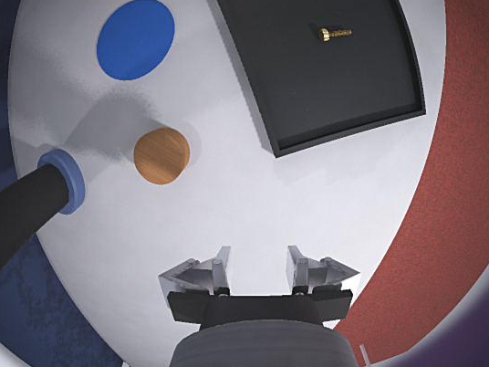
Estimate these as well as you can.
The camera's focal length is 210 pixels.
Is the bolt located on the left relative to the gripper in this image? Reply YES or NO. NO
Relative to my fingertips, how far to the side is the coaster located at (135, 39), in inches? 4.6 left
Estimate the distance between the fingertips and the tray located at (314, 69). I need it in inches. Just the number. 6.7
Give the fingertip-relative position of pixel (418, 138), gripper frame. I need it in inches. 7.9 right, 3.7 up, 3.5 forward
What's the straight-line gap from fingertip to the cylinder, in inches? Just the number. 4.8
